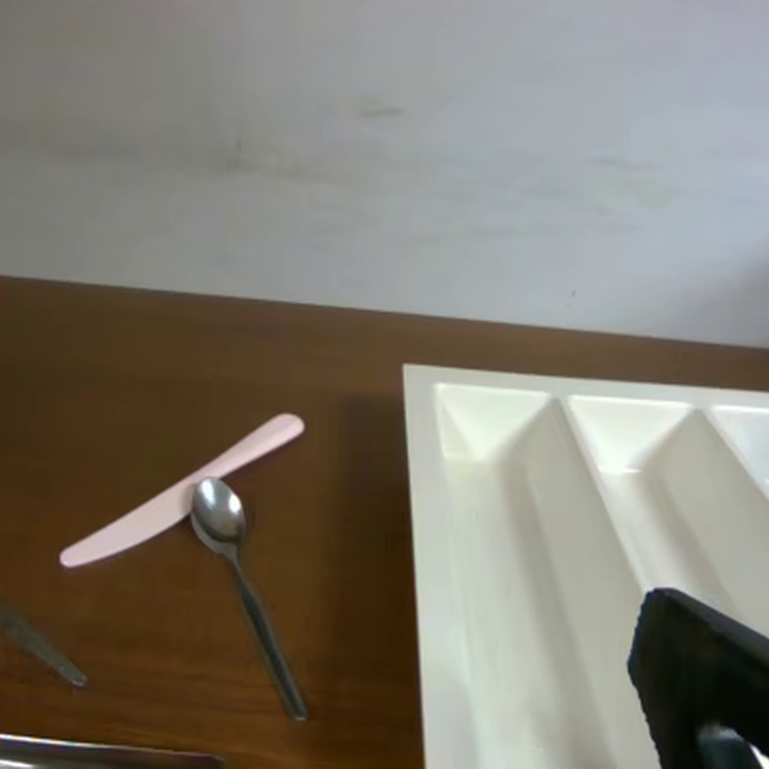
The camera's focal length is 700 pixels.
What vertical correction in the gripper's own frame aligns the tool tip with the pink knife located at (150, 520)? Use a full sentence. In the end effector's frame, the vertical correction needed to align with the pink knife located at (150, 520) is 0.151 m down.
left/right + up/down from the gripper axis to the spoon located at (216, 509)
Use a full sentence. To line the gripper up with the spoon located at (216, 509) in its own frame, it should move 0.048 m left and 0.137 m down.
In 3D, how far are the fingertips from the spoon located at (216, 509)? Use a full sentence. The gap from the gripper tips to the spoon located at (216, 509) is around 0.260 m.
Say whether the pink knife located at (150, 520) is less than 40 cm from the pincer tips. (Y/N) Y.
